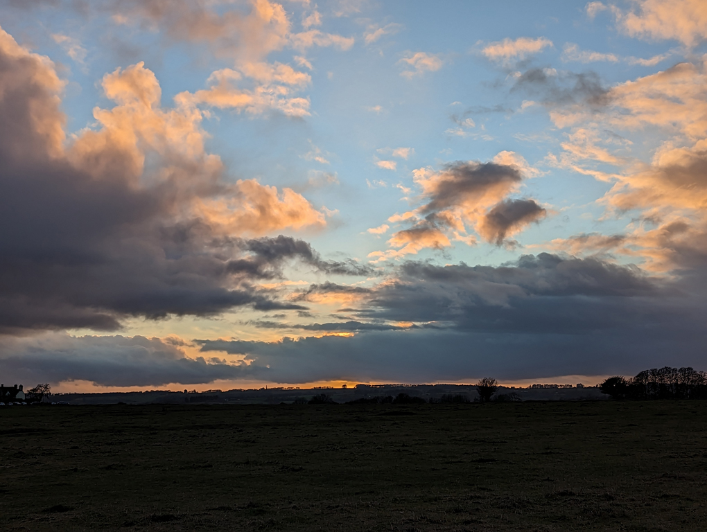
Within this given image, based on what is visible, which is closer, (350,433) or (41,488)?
(41,488)

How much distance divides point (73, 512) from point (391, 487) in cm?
1460

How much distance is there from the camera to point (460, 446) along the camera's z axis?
43.1 m

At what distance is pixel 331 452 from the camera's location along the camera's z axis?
135 feet

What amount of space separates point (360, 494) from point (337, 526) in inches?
260

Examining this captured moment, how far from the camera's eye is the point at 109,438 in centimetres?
5597

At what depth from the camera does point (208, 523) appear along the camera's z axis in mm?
20281

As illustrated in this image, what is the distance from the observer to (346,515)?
20.9 m

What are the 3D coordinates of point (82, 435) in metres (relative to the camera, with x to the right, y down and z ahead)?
(-30.14, 18.87, 59.19)

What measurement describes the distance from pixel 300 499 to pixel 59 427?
59558 millimetres

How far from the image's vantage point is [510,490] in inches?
996

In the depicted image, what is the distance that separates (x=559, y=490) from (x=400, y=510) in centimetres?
790

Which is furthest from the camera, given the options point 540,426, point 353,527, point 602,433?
point 540,426

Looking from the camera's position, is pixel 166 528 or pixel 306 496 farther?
pixel 306 496

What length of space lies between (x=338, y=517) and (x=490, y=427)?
43.5 meters

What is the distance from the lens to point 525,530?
17.7 m

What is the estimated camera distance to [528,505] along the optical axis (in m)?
21.6

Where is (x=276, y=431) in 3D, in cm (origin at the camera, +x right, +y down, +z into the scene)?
(-865, 1876, 6006)

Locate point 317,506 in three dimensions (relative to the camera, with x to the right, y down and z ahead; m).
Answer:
(-1.55, 10.27, 22.67)

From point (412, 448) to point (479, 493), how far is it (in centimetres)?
1817

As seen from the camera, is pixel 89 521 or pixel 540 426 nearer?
pixel 89 521

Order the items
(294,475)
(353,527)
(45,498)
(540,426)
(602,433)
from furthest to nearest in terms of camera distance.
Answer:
(540,426)
(602,433)
(294,475)
(45,498)
(353,527)

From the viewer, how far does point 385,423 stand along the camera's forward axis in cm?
6925
